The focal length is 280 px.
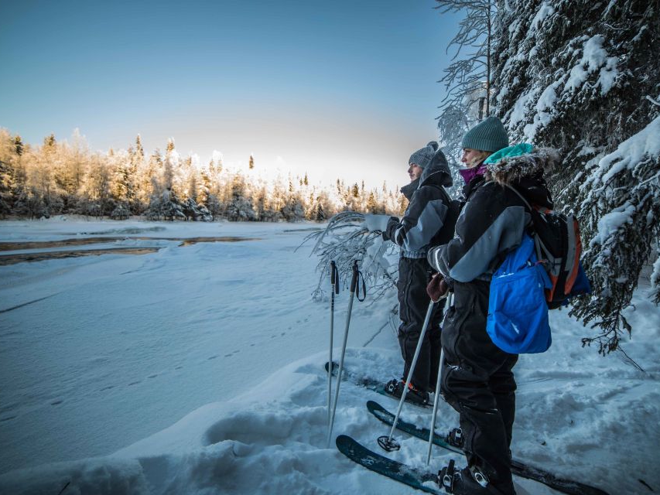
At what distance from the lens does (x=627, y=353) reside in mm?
3584

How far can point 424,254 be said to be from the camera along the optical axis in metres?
2.78

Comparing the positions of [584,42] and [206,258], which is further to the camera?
[206,258]

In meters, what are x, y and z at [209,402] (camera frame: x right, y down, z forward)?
(-1.29, 1.66, 3.06)

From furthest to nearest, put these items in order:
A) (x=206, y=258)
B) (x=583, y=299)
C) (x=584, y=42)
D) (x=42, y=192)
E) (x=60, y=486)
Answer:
(x=42, y=192) > (x=206, y=258) > (x=584, y=42) > (x=583, y=299) > (x=60, y=486)

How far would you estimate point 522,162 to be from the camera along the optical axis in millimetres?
1607

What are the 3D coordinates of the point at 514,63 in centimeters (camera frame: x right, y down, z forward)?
(327, -325, 492)

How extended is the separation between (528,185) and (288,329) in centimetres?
425

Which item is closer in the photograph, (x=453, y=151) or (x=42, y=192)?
(x=453, y=151)

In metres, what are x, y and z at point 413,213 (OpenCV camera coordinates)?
(0.81, -0.33, 2.71)

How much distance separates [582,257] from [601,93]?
79.8 inches

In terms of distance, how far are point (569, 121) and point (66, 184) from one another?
51.5 metres

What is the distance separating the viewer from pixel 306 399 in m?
2.68

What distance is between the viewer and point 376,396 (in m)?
2.93

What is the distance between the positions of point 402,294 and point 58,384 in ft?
13.4

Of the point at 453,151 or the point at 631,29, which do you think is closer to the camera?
the point at 631,29

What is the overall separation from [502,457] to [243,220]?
175ft

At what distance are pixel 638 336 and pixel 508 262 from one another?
13.4 feet

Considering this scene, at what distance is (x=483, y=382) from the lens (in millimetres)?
1768

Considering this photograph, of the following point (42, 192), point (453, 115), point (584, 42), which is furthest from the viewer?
point (42, 192)

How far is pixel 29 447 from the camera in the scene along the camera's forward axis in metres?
2.43

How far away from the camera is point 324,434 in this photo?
2299mm

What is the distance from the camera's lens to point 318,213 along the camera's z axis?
221 feet
